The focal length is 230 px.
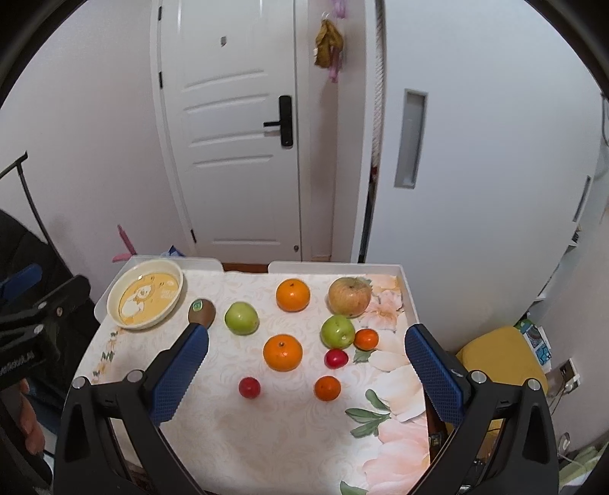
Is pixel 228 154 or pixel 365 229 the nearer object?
pixel 365 229

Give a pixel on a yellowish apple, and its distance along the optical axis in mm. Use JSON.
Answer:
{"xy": [349, 296], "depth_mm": 359}

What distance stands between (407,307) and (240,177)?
3.704 ft

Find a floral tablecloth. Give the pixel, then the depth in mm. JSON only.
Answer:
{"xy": [274, 430], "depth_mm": 245}

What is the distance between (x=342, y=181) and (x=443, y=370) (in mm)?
755

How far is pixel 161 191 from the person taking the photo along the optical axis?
1149 millimetres

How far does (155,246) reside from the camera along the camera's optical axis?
1142 millimetres

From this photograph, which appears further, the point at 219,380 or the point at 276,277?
the point at 276,277

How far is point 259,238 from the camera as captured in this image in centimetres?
147.5

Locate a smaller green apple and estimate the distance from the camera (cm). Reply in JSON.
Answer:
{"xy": [338, 331], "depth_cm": 32.5}

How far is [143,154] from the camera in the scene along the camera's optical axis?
922mm

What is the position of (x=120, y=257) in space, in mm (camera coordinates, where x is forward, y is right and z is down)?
(598, -616, -4)

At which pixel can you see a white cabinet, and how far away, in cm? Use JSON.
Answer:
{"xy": [476, 152], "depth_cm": 34.4}

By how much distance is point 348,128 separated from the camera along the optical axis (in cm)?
56.0

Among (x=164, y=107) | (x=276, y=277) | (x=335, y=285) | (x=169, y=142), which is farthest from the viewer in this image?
(x=169, y=142)

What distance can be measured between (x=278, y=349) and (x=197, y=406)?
6.08 inches

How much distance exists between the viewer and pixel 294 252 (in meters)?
1.54

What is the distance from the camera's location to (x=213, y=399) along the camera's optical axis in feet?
0.90

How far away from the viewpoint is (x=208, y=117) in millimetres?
986

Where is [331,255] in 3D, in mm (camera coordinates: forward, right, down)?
(1529, 168, -23)

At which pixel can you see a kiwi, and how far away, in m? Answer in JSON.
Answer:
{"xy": [202, 311], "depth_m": 0.363}

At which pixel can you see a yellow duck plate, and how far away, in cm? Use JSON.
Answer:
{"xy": [147, 293], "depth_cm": 42.6}

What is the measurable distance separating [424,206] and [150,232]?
1.28 m
